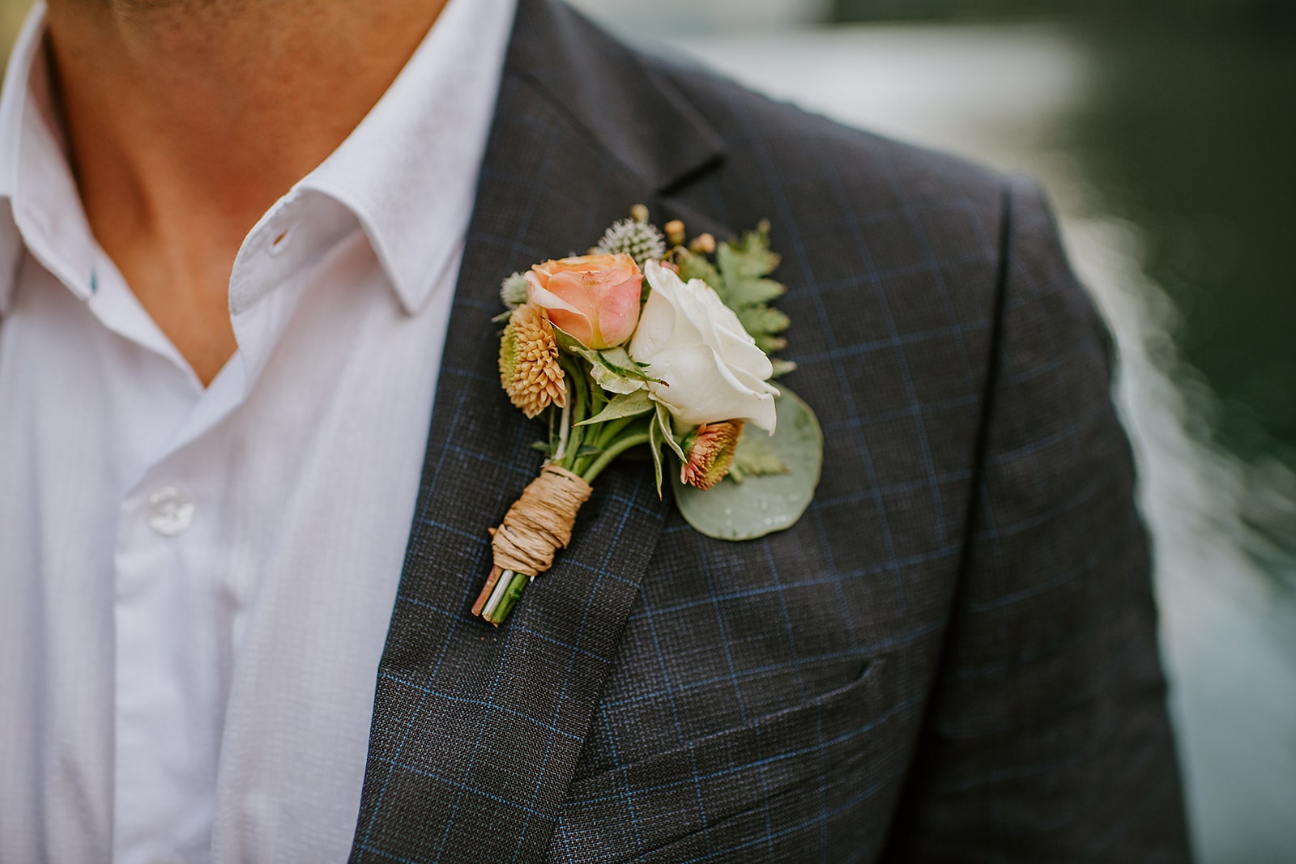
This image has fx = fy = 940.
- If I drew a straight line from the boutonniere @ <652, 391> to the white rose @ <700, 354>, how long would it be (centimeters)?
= 1.5
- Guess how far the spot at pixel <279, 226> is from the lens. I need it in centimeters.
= 27.1
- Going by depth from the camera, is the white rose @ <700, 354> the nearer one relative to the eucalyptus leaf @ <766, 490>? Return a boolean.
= true
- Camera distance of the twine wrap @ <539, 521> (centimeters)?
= 24.7
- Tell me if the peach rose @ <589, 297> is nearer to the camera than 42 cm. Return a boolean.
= true
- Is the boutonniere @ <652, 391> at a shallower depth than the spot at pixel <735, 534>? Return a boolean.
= true
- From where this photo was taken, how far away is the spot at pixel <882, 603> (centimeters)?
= 28.5
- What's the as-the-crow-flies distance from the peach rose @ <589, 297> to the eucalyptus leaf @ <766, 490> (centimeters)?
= 8.3
